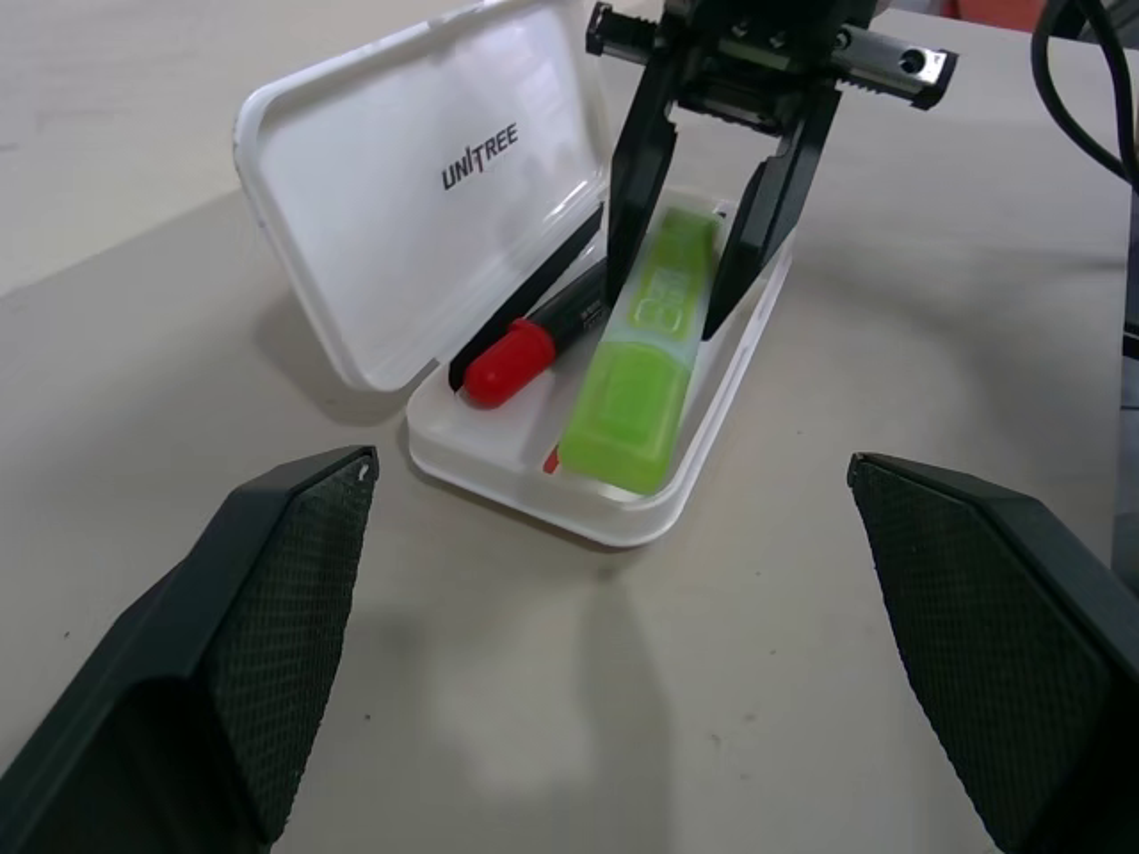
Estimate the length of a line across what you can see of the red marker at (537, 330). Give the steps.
Real size ≈ 1.4 cm
Endpoints: (525, 316), (558, 354)
Size in the image = √((558 − 525)² + (354 − 316)²) = 50 px
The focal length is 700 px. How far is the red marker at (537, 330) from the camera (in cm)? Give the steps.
Distance from the camera = focal length × real size ÷ size in the image = 700 × 1.4 ÷ 50 = 19.6 cm
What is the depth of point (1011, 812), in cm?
6.6
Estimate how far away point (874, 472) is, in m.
0.096
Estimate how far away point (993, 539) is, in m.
0.069
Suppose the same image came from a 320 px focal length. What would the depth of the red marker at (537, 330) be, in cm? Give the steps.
Distance from the camera = focal length × real size ÷ size in the image = 320 × 1.4 ÷ 50 = 9.0 cm
